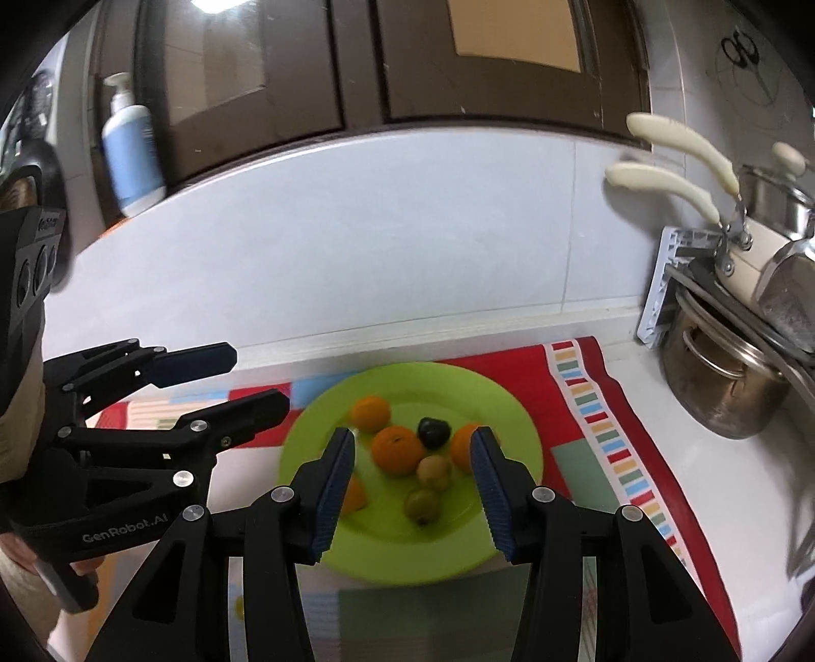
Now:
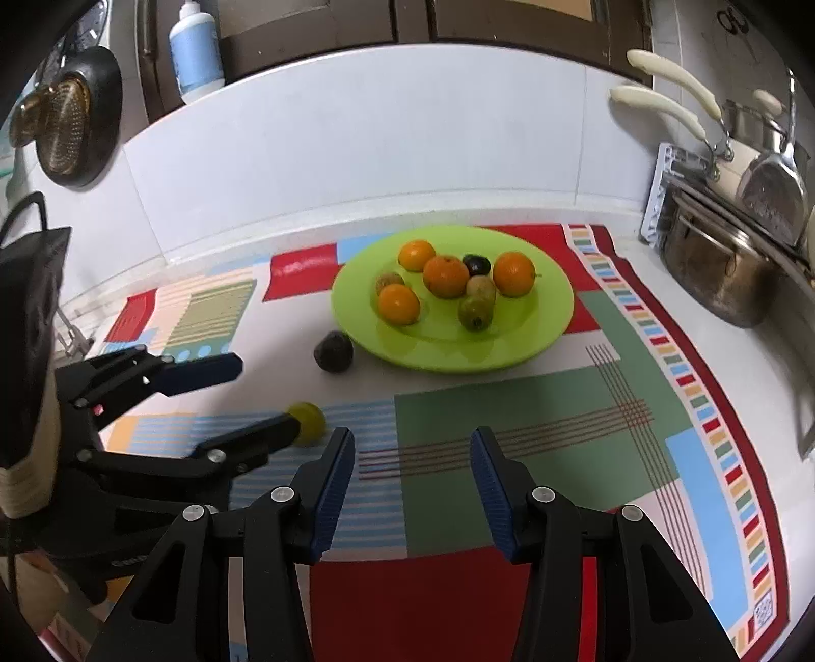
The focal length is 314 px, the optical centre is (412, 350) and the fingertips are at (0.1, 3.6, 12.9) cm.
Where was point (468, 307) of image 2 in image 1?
[414, 505]
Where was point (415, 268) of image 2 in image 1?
[368, 429]
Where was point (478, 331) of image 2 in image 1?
[428, 523]
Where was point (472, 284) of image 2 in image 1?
[422, 471]
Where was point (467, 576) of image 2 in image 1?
out of view
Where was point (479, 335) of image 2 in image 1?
[428, 530]
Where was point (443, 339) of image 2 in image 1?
[389, 535]
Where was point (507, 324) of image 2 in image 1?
[461, 510]
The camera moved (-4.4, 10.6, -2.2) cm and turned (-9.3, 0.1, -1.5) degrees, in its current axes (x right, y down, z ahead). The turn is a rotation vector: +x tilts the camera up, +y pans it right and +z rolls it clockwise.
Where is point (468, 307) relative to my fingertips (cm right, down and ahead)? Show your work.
In image 1: (414, 505)
Lens distortion: too large to triangulate
Depth by eye ≈ 23.3 cm
Right of the camera = (x - centre x) * depth / focal length = (468 - 412) * 23.3 / 314 = 4.2 cm
Down from the camera = (y - centre y) * depth / focal length = (307 - 350) * 23.3 / 314 = -3.2 cm
Offset = (right, down, depth) - fingertips = (4.2, -3.2, 23.3) - (0.1, 3.6, 12.9) = (4.1, -6.8, 10.4) cm
Between the fingers? no
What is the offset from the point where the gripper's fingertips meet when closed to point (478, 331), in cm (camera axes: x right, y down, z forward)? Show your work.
In image 1: (428, 523)
Lens distortion: too large to triangulate
Depth by eye ≈ 24.2 cm
Right of the camera = (x - centre x) * depth / focal length = (478 - 412) * 24.2 / 314 = 5.1 cm
Down from the camera = (y - centre y) * depth / focal length = (331 - 350) * 24.2 / 314 = -1.5 cm
Offset = (right, down, depth) - fingertips = (5.1, -1.5, 24.2) - (0.1, 3.6, 12.9) = (5.0, -5.1, 11.3) cm
Between the fingers? no
